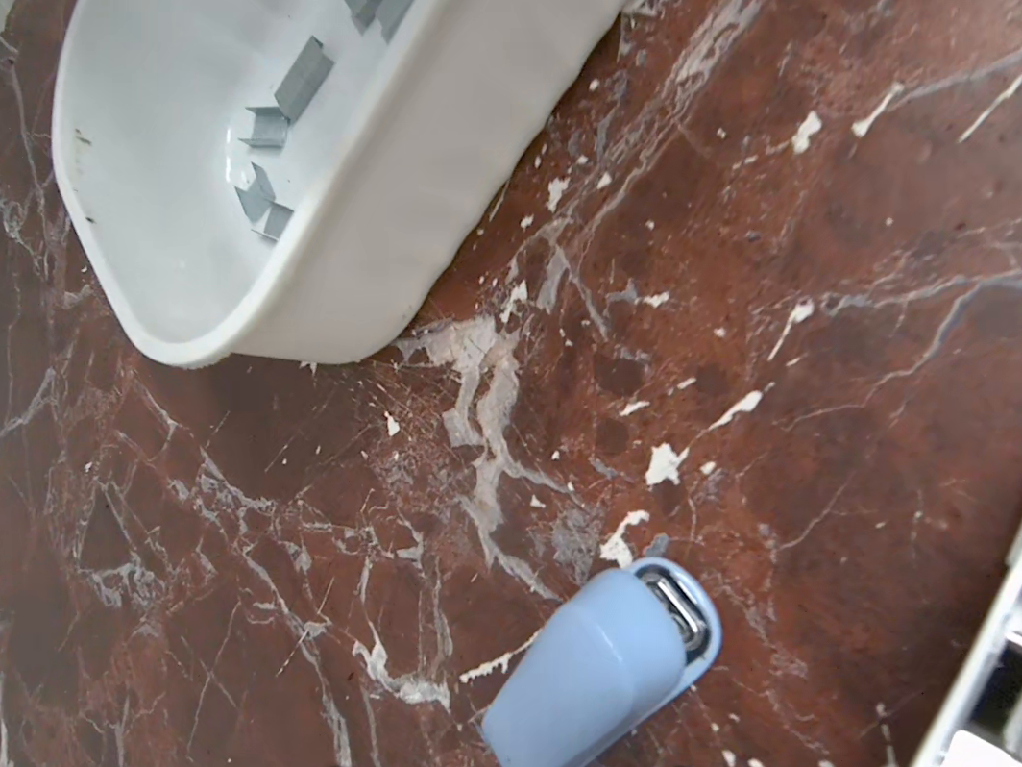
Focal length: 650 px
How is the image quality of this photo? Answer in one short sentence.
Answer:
The photo is evenly lit but a little soft and blurry.
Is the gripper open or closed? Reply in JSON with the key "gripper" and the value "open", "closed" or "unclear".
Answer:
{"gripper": "unclear"}
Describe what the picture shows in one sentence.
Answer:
A white dish holding several strips of staples and a light blue stapler sit on a reddish-brown marbled surface, with part of a white and black object at the right edge.
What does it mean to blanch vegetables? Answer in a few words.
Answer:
Boiling briefly, then cooling in ice water
